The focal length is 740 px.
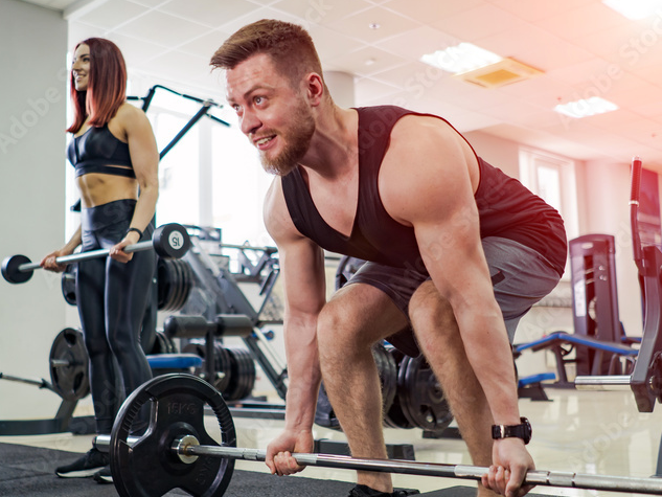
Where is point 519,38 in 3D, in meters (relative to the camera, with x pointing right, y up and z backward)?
(1.35, 1.50, -5.31)

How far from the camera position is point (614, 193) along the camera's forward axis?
30.0 ft

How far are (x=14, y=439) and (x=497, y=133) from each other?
19.2 ft

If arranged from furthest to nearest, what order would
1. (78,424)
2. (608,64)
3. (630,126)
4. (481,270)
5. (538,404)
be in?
1. (630,126)
2. (608,64)
3. (538,404)
4. (78,424)
5. (481,270)

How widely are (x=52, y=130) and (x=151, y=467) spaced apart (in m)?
3.58

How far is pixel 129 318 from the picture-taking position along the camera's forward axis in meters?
2.26

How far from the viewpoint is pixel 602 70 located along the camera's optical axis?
5.96 meters

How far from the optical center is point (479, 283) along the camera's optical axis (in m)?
1.24

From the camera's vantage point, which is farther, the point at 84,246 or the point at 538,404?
the point at 538,404

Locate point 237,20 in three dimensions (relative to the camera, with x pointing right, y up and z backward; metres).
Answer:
(-0.62, 1.52, -4.95)

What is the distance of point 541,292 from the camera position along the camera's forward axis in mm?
1507

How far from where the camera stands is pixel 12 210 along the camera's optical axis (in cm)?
442

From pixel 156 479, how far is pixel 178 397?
0.62 ft

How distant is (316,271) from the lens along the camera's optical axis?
1.52 m

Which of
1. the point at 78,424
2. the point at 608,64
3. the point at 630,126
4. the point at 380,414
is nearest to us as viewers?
the point at 380,414

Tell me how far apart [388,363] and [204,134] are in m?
4.11

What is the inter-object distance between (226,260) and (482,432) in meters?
3.72

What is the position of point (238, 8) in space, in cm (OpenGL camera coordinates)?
(-59, 153, -476)

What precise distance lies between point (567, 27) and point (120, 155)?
379cm

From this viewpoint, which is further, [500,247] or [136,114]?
[136,114]

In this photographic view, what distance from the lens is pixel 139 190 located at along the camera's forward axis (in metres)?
2.36

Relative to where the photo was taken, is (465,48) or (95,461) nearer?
(95,461)

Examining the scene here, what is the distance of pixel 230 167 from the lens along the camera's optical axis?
654 centimetres
